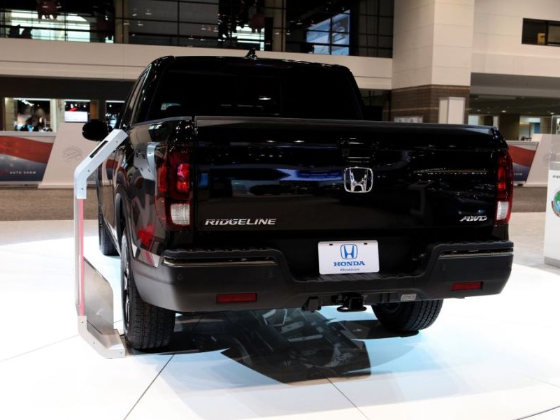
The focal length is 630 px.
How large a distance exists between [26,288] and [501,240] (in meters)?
3.59

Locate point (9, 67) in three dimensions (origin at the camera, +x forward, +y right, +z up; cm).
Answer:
(1722, -743, 392)

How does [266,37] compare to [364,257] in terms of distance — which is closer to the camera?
[364,257]

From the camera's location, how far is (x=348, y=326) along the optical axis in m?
4.05

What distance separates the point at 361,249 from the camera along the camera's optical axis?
2873mm

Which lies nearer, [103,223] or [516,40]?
[103,223]

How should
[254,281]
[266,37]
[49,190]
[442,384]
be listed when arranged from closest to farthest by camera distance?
[254,281] < [442,384] < [49,190] < [266,37]

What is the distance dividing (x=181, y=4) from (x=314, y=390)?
1982 centimetres

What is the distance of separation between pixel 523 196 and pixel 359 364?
34.8ft

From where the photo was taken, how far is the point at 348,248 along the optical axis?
2.86 meters

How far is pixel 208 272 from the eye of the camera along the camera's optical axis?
2.58 metres

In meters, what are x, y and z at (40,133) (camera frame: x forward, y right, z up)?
(10.82, -4.13, 1.31)

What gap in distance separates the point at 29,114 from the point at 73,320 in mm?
19102

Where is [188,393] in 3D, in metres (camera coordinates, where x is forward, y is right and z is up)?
(2.99, -0.44, -0.87)

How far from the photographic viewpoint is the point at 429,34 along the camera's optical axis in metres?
17.8

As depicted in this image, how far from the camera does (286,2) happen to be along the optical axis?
869 inches

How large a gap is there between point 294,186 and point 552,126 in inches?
201

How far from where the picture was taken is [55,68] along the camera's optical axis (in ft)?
57.4

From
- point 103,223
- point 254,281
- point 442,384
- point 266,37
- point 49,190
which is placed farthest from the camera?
point 266,37

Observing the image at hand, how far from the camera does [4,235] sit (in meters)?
7.75

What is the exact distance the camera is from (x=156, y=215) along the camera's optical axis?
268 cm

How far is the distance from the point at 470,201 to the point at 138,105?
2179 millimetres

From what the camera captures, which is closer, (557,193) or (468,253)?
(468,253)
